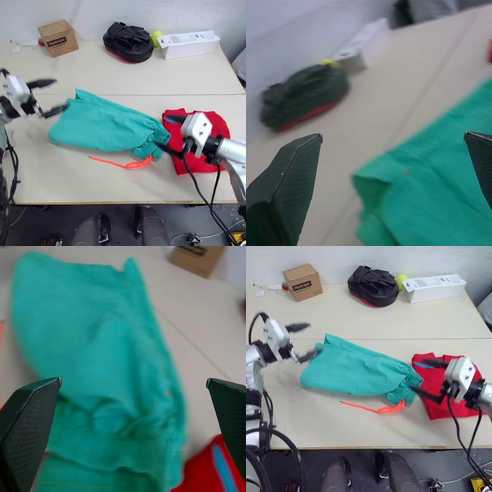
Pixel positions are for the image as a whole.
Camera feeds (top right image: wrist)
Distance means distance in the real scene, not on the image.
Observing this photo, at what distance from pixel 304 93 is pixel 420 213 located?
1.246 ft

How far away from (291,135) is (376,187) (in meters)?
0.34

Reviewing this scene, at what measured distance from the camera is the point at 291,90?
0.47 m

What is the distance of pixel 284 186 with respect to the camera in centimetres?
6.2

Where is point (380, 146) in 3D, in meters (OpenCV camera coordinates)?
(0.018, 0.035, 0.308)

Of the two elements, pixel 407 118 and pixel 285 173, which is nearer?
pixel 285 173

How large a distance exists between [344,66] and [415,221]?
51.7 centimetres

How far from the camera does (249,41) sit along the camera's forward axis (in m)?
0.51

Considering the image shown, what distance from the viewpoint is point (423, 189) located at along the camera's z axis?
18.8 centimetres

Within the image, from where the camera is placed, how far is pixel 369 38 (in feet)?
2.10

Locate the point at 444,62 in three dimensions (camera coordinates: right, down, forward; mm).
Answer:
(169, -136, 446)

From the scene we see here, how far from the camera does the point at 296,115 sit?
18.52 inches

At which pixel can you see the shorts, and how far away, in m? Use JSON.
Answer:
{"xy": [453, 195], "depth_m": 0.172}

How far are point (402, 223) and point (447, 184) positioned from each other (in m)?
0.05

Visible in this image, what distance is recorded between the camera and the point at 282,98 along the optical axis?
47.2cm

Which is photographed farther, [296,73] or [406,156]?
[296,73]

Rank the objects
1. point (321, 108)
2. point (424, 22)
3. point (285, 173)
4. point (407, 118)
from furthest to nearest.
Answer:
point (424, 22) > point (321, 108) > point (407, 118) > point (285, 173)

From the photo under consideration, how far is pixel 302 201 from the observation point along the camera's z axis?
0.07 meters
